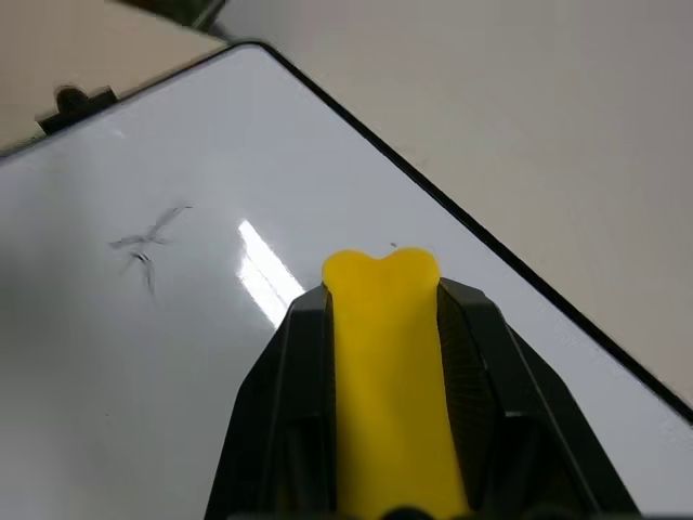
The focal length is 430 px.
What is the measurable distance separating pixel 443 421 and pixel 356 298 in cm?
3.2

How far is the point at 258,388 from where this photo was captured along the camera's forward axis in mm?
66

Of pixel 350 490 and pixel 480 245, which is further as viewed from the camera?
pixel 480 245

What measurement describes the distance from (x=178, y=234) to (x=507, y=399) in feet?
0.418

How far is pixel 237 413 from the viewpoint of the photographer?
0.063 metres

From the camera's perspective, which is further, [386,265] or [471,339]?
[386,265]

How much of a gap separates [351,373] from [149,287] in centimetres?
8.9

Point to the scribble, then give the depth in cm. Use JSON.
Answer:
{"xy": [145, 241], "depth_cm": 15.3}

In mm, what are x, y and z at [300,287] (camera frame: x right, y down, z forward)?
(-13, 9, 143)

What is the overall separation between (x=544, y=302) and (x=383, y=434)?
0.066 m

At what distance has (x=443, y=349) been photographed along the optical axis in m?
0.088

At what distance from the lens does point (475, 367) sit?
0.068 metres

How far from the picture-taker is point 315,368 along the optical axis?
2.62 inches

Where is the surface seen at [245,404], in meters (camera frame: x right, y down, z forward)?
(-0.014, 0.022, 0.064)

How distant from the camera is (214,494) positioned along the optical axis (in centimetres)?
5.6

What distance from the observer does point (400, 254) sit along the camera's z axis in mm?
103

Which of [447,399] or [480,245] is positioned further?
[480,245]

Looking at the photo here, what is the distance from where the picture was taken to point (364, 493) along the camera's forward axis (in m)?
0.076

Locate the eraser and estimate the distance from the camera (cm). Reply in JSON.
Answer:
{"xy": [383, 356], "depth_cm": 9.0}
